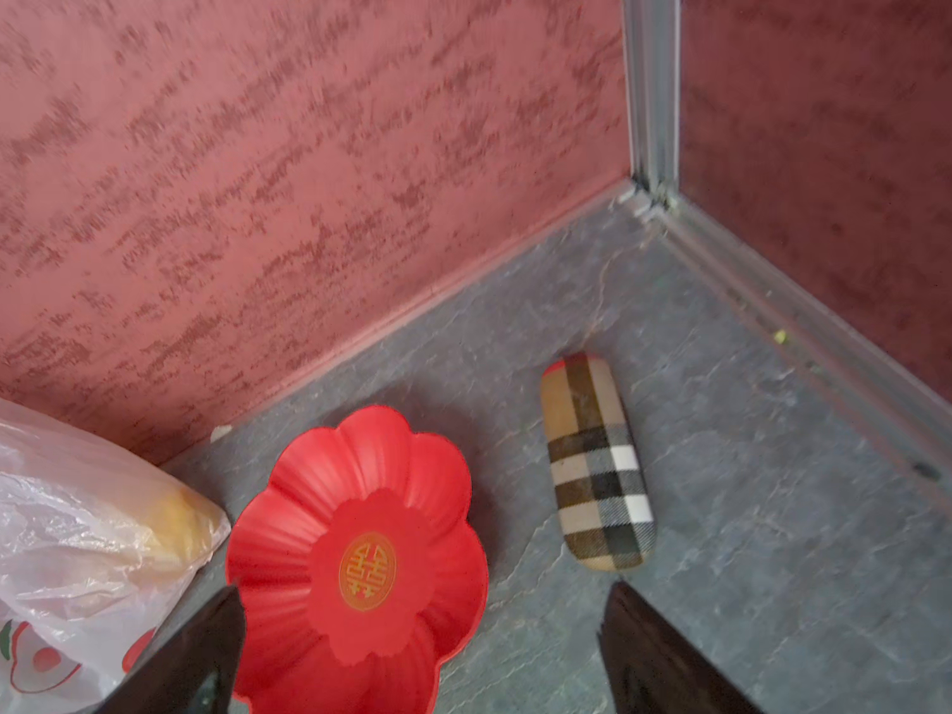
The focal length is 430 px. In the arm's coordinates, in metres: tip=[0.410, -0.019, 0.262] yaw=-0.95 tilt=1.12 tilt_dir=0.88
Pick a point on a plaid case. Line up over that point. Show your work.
Plaid case: at (596, 460)
Spot straight below the gripper: (600, 659)
Gap right in the picture ≈ 0.028 m
Gap up in the picture ≈ 0.114 m
Picture right, in the arm's axes = (cos(yaw), sin(yaw)) = (cos(-0.95), sin(-0.95)) = (0.582, -0.813)
Picture up, in the arm's axes = (-sin(yaw), cos(yaw)) = (0.813, 0.582)
Move = gap right × picture right + gap up × picture up = 0.028 × (0.582, -0.813) + 0.114 × (0.813, 0.582) = (0.109, 0.044) m
Goal = tip + move = (0.410, -0.019) + (0.109, 0.044) = (0.519, 0.025) m
Length of the move = √(0.109² + 0.044²) = 0.118 m
Already lined up (within 0.02 m)? 0.118 ≥ 0.02, so no
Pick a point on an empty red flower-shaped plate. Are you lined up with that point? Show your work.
Empty red flower-shaped plate: at (364, 500)
Spot straight below the gripper: (600, 659)
Gap right in the picture ≈ -0.198 m
Gap up in the picture ≈ 0.129 m
Picture right, in the arm's axes = (cos(yaw), sin(yaw)) = (cos(-0.95), sin(-0.95)) = (0.582, -0.813)
Picture up, in the arm's axes = (-sin(yaw), cos(yaw)) = (0.813, 0.582)
Move = gap right × picture right + gap up × picture up = -0.198 × (0.582, -0.813) + 0.129 × (0.813, 0.582) = (-0.010, 0.236) m
Goal = tip + move = (0.410, -0.019) + (-0.010, 0.236) = (0.400, 0.217) m
Length of the move = √((-0.010)² + 0.236²) = 0.236 m
Lined up (within 0.02 m)? 0.236 ≥ 0.02, so no
